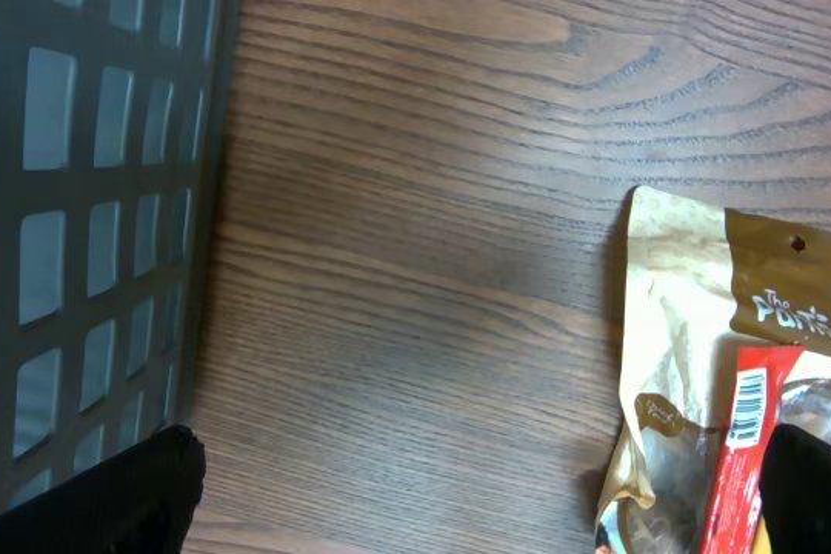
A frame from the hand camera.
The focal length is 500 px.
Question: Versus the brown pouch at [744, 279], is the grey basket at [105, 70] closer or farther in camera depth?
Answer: closer

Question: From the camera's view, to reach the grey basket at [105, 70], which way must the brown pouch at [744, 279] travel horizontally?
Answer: left

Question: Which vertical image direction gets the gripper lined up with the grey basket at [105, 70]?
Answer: up

